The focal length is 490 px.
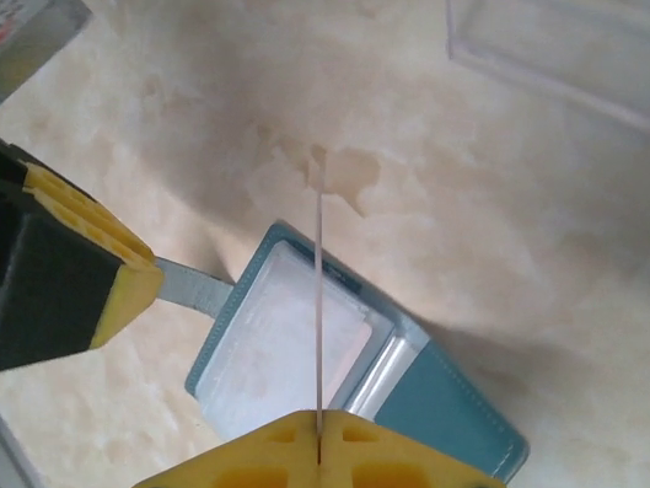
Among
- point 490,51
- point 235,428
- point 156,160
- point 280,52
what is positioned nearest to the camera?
point 490,51

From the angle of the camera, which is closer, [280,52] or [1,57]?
[1,57]

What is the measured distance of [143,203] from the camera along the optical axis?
29.2cm

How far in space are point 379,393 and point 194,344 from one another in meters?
0.113

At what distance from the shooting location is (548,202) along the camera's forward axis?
185mm

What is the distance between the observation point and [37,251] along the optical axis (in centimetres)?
14.6

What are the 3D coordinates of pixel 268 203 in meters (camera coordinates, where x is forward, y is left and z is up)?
(0.248, 0.029, 0.021)

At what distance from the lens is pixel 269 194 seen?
0.248 m

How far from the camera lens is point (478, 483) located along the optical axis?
0.209 ft

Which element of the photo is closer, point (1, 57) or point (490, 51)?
point (1, 57)

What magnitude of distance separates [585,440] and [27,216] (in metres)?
0.200

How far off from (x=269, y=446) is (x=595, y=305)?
0.479ft

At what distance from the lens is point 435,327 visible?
7.93 inches

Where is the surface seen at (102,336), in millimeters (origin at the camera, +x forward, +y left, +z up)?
(171, 80, -33)

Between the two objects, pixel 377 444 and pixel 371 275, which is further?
pixel 371 275

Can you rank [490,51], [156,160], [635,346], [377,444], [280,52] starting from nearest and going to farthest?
[377,444] < [635,346] < [490,51] < [280,52] < [156,160]

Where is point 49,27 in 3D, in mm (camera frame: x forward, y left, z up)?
(134, 77, 60)

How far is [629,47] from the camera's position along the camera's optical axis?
177mm

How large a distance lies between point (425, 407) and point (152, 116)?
0.229m

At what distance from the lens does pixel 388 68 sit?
0.729ft

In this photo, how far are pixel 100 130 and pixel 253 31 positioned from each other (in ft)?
0.427

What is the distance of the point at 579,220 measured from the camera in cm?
17.9

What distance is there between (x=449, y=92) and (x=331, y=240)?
8.3 cm
